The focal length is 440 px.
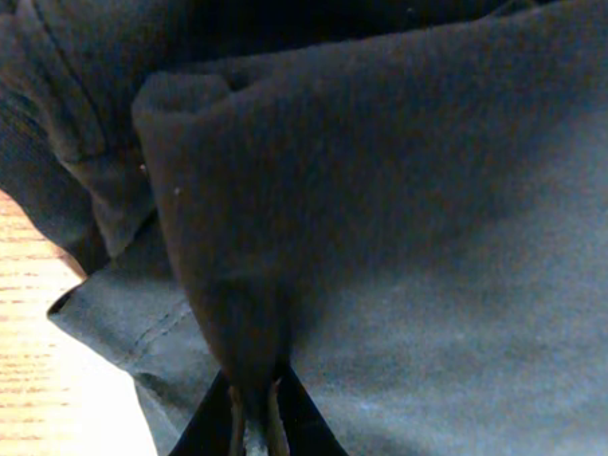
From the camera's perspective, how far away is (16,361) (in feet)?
0.367

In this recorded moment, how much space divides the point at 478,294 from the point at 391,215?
1.31 inches

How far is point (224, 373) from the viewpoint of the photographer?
84 mm

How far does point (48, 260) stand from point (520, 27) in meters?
0.121

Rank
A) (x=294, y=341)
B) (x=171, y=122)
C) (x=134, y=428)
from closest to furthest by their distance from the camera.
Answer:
1. (x=171, y=122)
2. (x=294, y=341)
3. (x=134, y=428)

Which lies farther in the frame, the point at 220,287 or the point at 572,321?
the point at 572,321

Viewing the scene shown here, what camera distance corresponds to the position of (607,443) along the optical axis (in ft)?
0.513

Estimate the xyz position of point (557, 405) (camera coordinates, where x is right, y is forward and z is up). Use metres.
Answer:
(0.077, 0.140, -0.054)

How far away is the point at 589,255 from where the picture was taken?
12.1 centimetres

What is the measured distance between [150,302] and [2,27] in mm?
64

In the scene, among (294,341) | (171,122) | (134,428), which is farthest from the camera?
(134,428)

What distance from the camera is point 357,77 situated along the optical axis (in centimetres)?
9.3

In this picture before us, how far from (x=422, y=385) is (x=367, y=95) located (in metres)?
0.079

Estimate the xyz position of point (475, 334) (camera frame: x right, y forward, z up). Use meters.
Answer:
(0.045, 0.120, -0.028)

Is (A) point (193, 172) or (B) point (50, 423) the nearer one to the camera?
(A) point (193, 172)

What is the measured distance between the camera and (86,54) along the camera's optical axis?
8.0 cm

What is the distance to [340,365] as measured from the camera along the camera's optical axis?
4.49 inches

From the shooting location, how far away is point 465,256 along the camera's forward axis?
0.370 feet

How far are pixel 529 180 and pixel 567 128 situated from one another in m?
0.014

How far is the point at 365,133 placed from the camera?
98 millimetres

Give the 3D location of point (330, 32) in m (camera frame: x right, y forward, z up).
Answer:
(0.005, 0.094, 0.042)

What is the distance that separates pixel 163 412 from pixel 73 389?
31 millimetres
